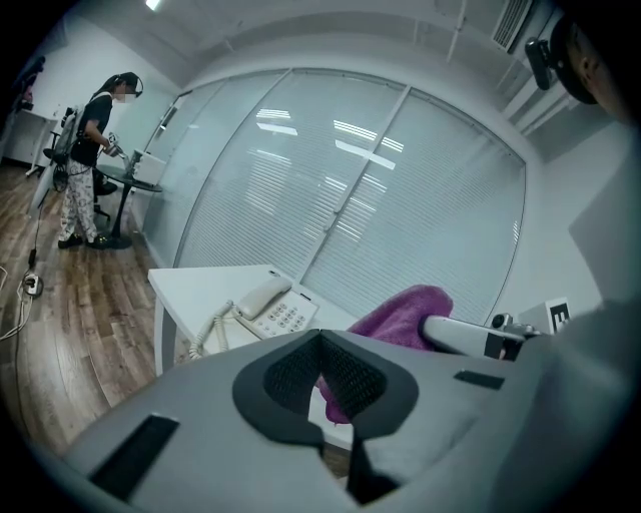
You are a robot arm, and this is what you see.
measured depth of the spot at pixel x=225, y=241 (millimetres):
931
the spot at pixel x=221, y=305 depth estimate (millimetres):
321
depth reading for the spot at pixel x=427, y=204 (millimetres):
699
lens-to-spot at pixel x=446, y=166 distance (millimetres):
672
larger camera distance the spot at pixel x=353, y=185 or the spot at pixel x=215, y=196:
spot at pixel x=215, y=196
